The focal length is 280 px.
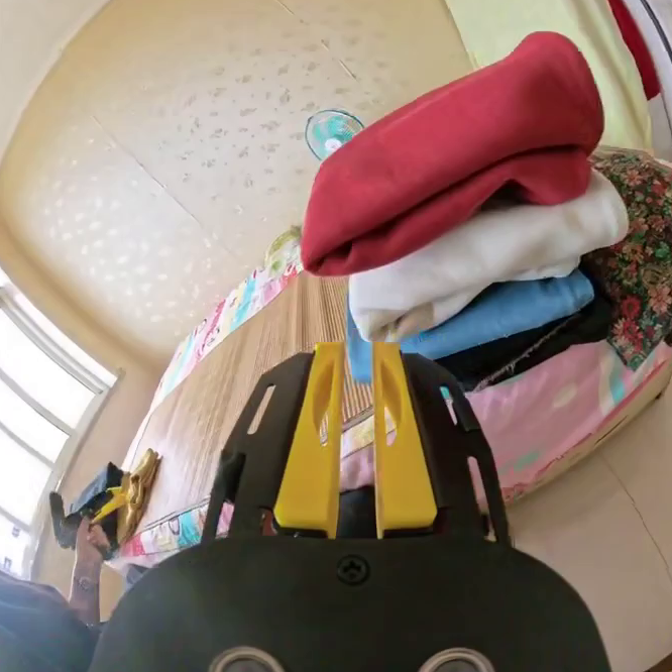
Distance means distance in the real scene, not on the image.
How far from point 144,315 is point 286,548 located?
2.420 m

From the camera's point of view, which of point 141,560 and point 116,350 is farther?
point 116,350

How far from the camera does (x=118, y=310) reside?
189.4 cm

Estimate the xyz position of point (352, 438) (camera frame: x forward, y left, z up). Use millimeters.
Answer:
(352, -21, -132)

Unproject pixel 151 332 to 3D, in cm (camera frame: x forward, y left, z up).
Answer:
(203.3, 149.0, 4.4)

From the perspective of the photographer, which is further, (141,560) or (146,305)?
(146,305)

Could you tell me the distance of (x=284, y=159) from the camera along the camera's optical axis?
1478mm

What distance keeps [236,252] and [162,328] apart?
897 mm

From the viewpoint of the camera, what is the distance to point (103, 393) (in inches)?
71.40

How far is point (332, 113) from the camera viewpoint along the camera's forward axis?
109.8cm

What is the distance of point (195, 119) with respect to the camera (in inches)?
50.73

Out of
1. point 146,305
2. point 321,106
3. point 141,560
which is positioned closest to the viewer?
point 141,560

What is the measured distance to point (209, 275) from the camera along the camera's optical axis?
6.005ft

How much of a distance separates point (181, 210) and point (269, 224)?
1.965ft

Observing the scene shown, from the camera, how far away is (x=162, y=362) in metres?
2.196

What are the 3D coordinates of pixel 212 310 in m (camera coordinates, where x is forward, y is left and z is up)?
(1.963, 0.902, 0.193)

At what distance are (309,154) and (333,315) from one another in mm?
1312

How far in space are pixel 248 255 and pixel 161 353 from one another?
1.170 metres

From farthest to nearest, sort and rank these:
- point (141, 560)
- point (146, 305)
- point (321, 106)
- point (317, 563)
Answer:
point (146, 305)
point (321, 106)
point (141, 560)
point (317, 563)

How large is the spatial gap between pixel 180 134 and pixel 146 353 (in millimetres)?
1706

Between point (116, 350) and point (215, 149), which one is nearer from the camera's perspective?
point (215, 149)

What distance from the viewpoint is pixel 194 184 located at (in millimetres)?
1503

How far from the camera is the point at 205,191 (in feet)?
5.038
